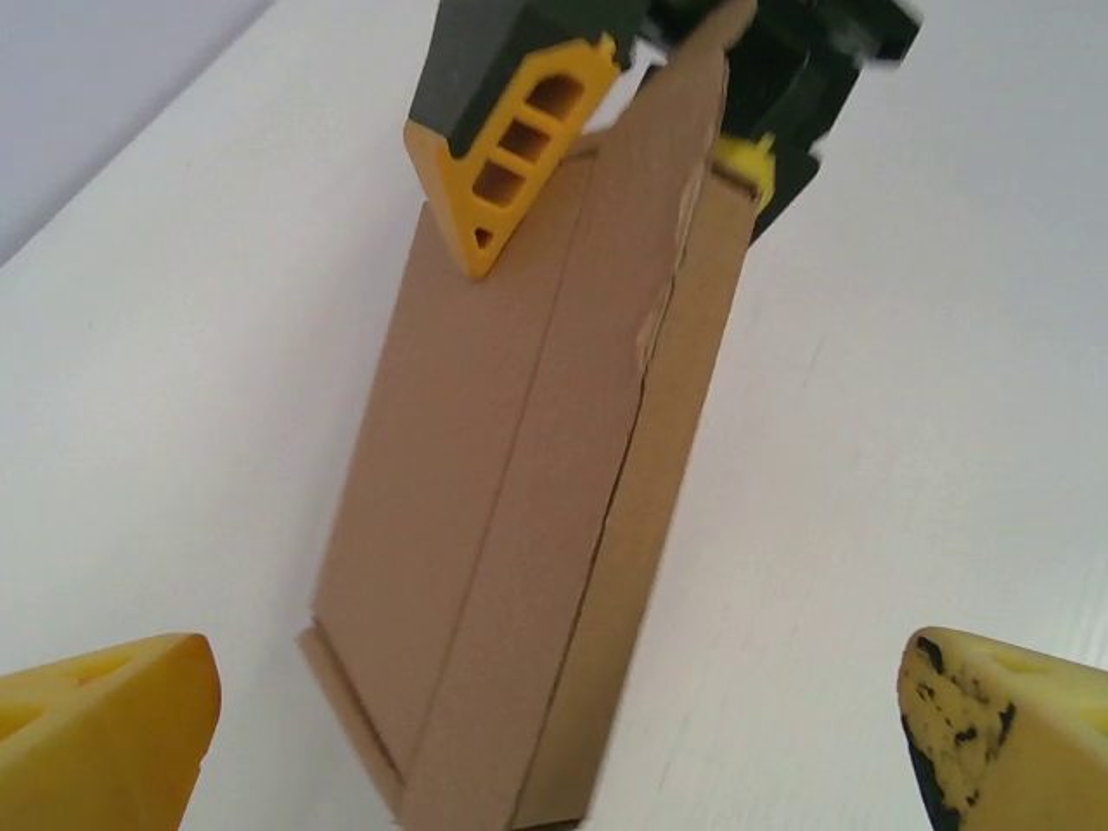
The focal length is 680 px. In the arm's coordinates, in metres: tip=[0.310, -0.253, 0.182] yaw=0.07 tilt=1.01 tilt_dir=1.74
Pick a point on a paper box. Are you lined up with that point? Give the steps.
Paper box: pixel (520, 520)
Where the gripper would land if lowered vertically: (580, 688)
Offset right in the image ≈ -0.012 m
Offset up in the image ≈ 0.030 m
Image right, in the arm's axes = (cos(yaw), sin(yaw)) = (cos(0.07), sin(0.07)) = (0.998, 0.070)
Image up, in the arm's axes = (-sin(yaw), cos(yaw)) = (-0.070, 0.998)
Move = offset right · image right + offset up · image up = -0.012 · (0.998, 0.070) + 0.030 · (-0.070, 0.998) = (-0.014, 0.029) m
Goal = tip + move = (0.310, -0.253) + (-0.014, 0.029) = (0.296, -0.224) m
Length of the move = √((-0.014)² + 0.029²) = 0.032 m
Lined up (within 0.02 m)? 0.032 ≥ 0.02, so no
